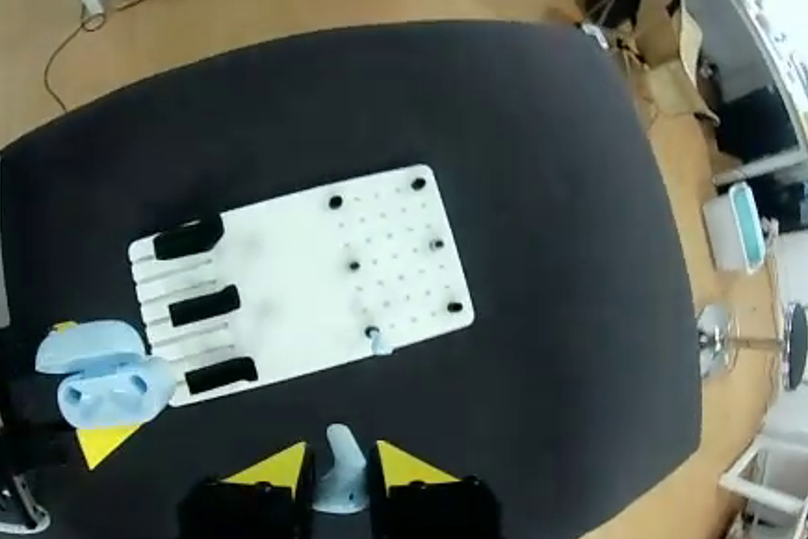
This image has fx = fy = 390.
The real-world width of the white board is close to 15.6 centimeters.
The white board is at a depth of 34.5 centimeters.
